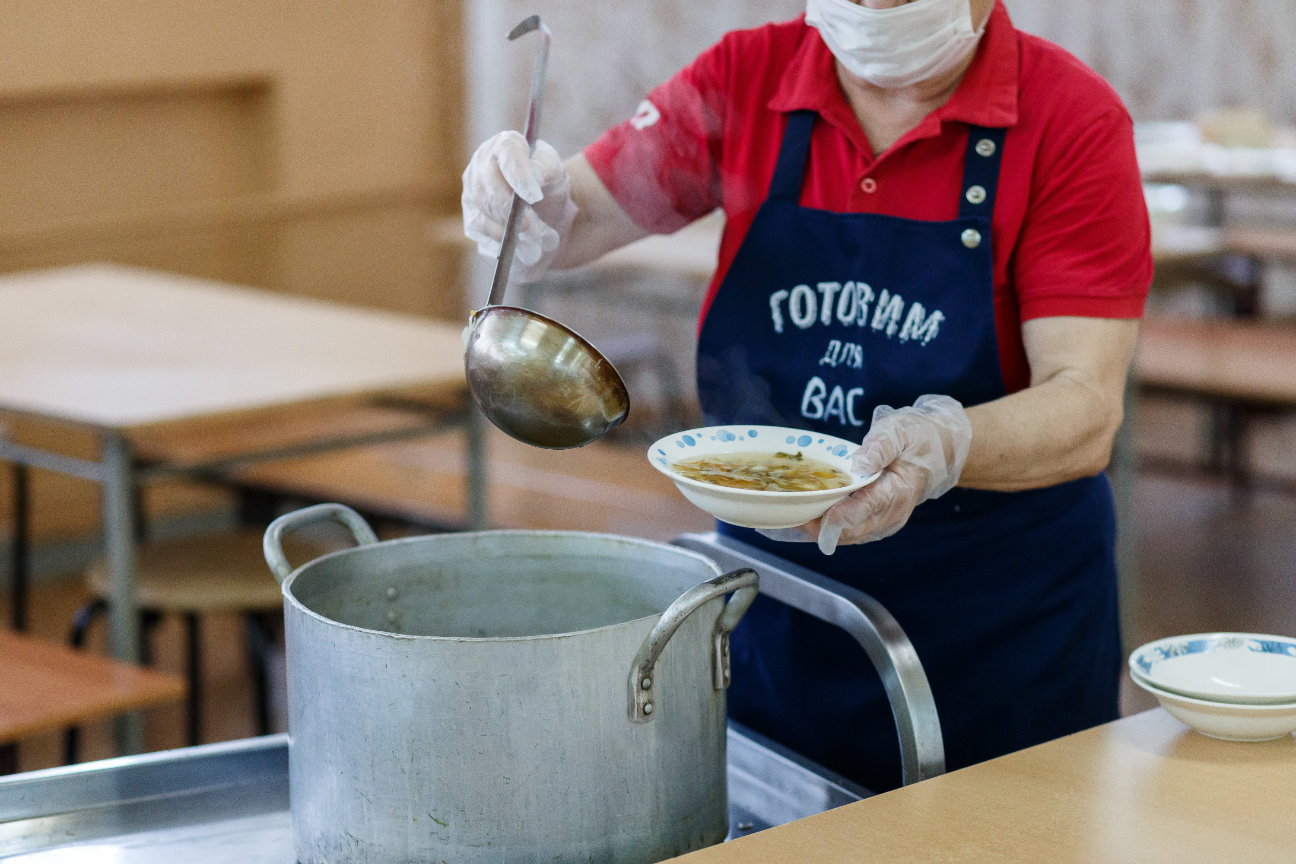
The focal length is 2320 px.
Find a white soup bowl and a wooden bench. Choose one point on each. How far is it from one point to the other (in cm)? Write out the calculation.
White soup bowl: at (757, 500), depth ≈ 184.4 cm
Wooden bench: at (511, 487), depth ≈ 488.3 cm
Offset in the image plane ≈ 38.0 cm
Depth offset = 488.3 − 184.4 = 303.9 cm
Total distance = √(offset in the image plane² + depth offset²) = √(38.0² + 303.9²) = 306.3 cm
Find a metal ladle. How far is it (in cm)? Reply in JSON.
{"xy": [538, 346], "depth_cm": 196.2}
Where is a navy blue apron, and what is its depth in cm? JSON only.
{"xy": [957, 547], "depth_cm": 222.3}
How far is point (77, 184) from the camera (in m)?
5.28
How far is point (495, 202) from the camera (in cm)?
214.3
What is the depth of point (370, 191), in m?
6.04
